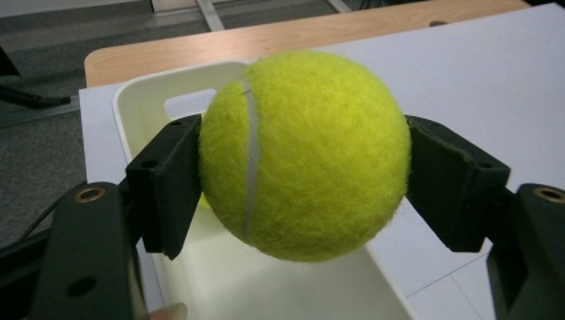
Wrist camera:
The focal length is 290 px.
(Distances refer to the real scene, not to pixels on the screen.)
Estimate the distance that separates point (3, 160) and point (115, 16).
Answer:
98.3 centimeters
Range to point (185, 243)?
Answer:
22.7 centimeters
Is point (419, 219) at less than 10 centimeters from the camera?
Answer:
No
